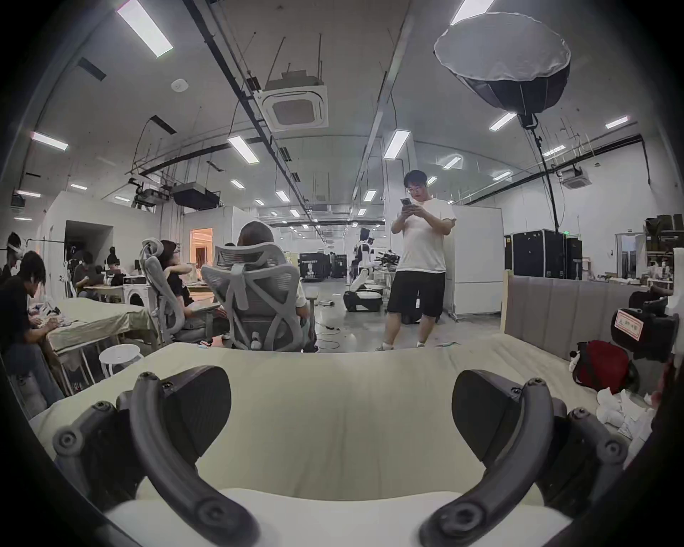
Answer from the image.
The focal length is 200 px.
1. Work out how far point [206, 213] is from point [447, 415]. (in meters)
7.627
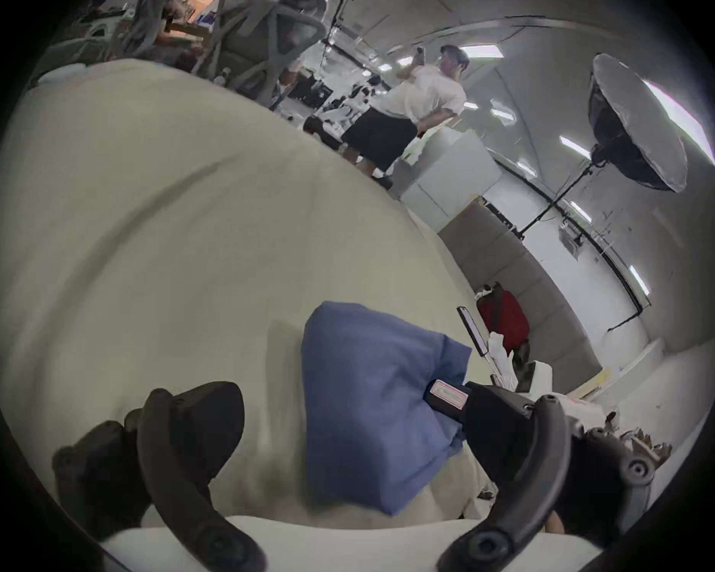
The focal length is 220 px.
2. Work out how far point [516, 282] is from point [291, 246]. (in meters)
0.974
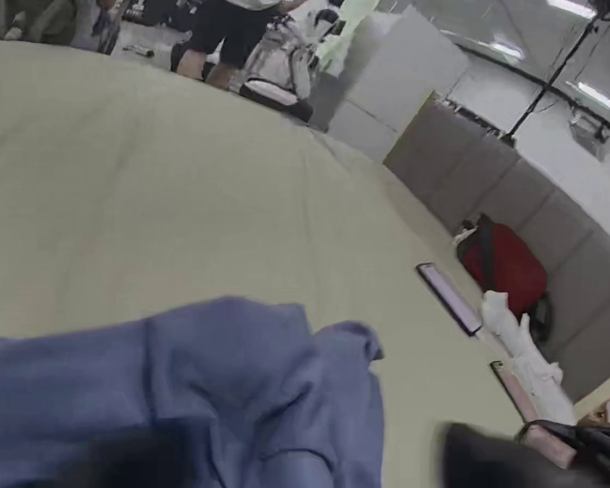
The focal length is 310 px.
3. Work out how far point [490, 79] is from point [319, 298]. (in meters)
8.090
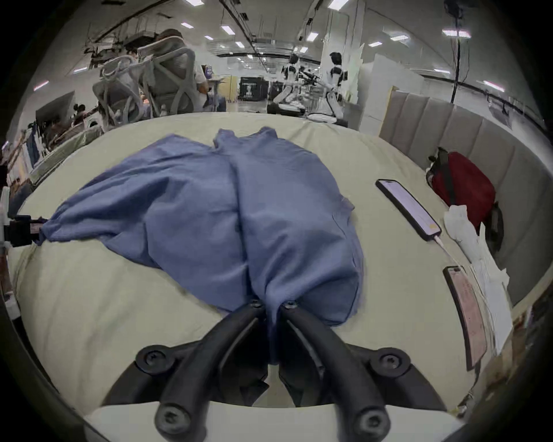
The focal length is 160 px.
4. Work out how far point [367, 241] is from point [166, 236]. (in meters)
0.208
